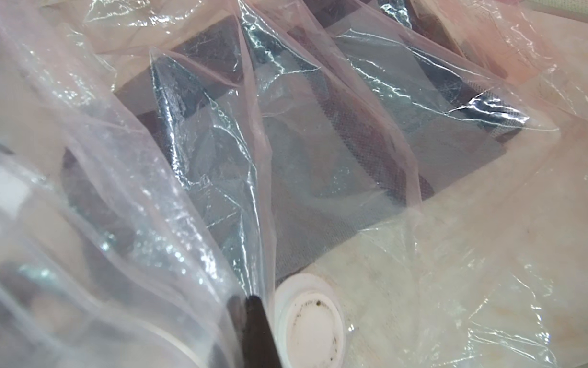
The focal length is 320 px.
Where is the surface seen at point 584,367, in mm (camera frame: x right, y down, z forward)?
(234, 137, 338)

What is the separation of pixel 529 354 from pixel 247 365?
359mm

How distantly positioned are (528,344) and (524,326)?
0.043ft

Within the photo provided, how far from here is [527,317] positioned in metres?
0.354

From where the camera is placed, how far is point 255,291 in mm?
222

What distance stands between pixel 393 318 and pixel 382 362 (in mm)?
36

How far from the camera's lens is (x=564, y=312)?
360 mm

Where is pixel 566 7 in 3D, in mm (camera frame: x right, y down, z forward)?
(338, -212, 449)

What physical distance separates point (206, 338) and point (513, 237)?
1.154 ft

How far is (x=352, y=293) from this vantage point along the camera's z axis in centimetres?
33.4

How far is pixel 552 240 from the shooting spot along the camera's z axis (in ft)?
1.211

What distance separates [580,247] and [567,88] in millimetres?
159

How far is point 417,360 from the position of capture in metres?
0.335

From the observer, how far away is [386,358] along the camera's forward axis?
0.332 m

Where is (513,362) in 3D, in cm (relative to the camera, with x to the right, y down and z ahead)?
(18.5, 14.2, 34.6)

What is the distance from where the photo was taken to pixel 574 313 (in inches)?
14.22

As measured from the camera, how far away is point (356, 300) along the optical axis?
1.094 feet
